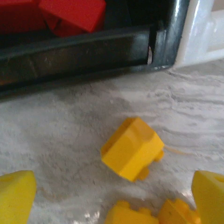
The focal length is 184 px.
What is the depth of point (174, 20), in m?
0.08
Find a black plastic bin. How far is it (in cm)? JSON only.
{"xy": [62, 58], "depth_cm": 8.9}
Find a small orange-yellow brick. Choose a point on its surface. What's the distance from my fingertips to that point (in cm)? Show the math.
Where the fingertips would meet: pixel (113, 181), depth ≈ 9.3 cm
Small orange-yellow brick: pixel (132, 148), depth ≈ 10.1 cm
Ahead = object depth - fingertip depth = 10.1 - 9.3 = 0.8 cm
Right of the fingertips ≈ 1.0 cm
Down from the fingertips ≈ -1.5 cm
Total distance = √(ahead² + right² + down²) = √(0.8² + 1.0² + (-1.5)²) = 2.0 cm
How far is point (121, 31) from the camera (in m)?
0.09
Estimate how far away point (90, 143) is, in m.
0.13
